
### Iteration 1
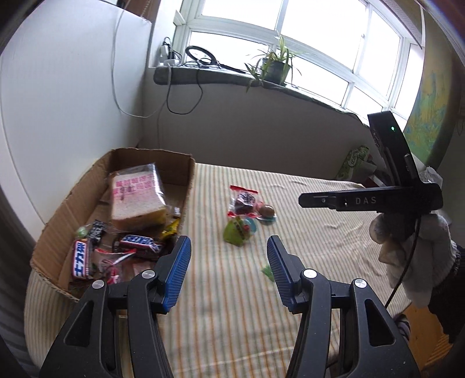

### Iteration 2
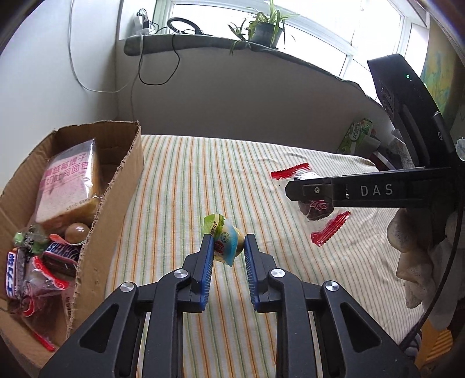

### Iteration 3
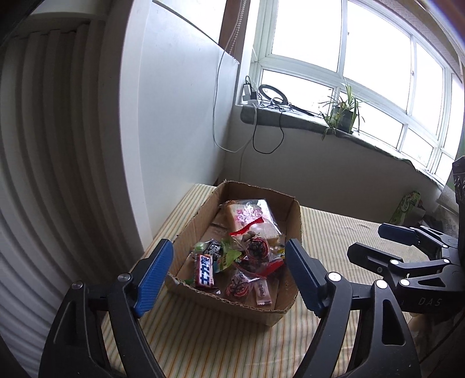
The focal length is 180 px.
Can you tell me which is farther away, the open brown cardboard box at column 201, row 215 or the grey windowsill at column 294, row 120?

The grey windowsill.

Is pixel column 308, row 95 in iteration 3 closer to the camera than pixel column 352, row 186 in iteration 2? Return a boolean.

False

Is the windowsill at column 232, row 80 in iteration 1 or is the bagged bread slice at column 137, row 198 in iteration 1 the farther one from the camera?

The windowsill.

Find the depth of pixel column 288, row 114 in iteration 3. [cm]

71.0 cm.

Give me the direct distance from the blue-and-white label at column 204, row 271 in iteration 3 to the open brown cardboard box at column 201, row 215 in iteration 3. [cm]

10.6 cm.

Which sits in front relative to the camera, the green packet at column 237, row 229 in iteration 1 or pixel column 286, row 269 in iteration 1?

Pixel column 286, row 269 in iteration 1.

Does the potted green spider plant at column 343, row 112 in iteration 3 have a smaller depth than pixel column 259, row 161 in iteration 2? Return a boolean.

False

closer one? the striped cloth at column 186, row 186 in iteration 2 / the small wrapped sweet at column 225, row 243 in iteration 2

The small wrapped sweet.

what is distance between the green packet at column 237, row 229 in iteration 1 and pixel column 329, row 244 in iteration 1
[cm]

18.4 cm.

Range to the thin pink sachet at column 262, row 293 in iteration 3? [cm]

22.8 cm.

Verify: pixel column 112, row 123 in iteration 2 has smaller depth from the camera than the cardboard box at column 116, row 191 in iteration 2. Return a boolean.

False

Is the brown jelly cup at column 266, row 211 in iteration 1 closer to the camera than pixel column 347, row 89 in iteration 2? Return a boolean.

True

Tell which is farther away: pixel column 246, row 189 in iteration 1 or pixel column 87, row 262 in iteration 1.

Pixel column 246, row 189 in iteration 1.

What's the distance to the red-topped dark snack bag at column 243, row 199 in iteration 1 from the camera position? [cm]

29.5 cm.

